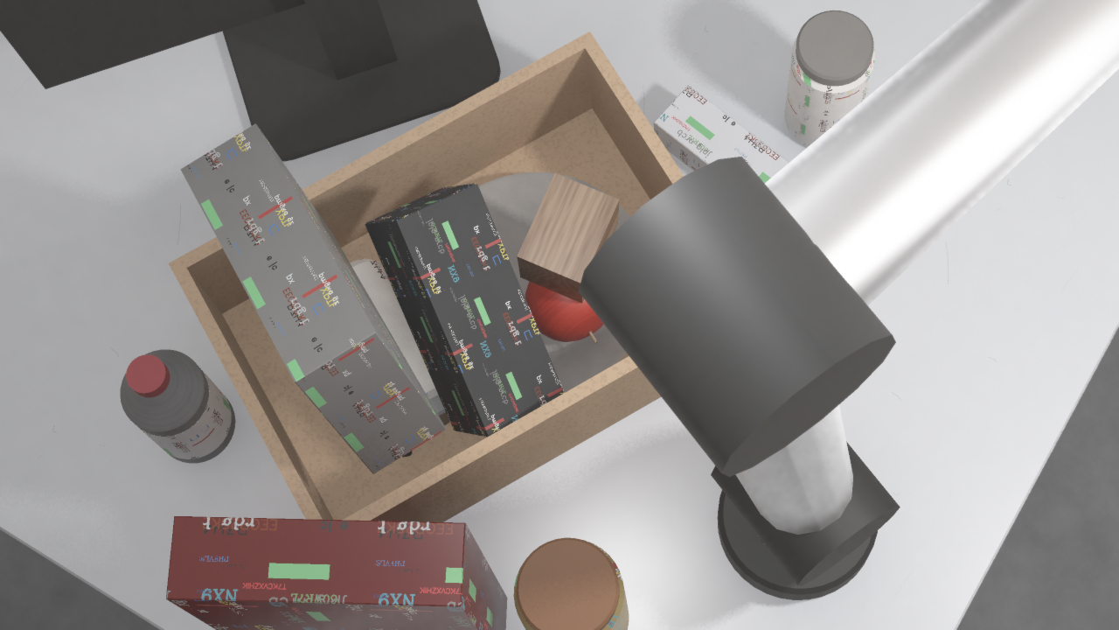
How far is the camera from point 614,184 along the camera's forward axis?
1.583 meters

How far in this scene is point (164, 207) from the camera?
1.606 meters

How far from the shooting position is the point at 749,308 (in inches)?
30.35

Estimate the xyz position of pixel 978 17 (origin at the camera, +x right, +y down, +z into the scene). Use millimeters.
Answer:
(204, -145, 915)

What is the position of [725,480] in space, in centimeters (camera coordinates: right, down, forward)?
(12.1, 12.1, 136.8)

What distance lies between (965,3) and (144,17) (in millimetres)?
692

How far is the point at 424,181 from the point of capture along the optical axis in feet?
5.098

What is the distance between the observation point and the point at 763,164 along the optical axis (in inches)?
60.68

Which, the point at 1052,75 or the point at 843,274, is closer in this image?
the point at 843,274

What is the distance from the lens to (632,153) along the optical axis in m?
1.542

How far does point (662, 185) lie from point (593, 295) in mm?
690

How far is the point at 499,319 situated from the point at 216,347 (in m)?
0.221

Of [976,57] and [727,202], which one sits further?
[976,57]

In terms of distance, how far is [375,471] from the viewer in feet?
4.569

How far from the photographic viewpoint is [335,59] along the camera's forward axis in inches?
62.45

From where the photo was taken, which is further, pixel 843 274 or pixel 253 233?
pixel 253 233

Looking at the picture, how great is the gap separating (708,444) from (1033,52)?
0.265 meters

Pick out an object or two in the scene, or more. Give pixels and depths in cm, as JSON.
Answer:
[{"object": "jar", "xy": [570, 588], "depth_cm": 133.9}]
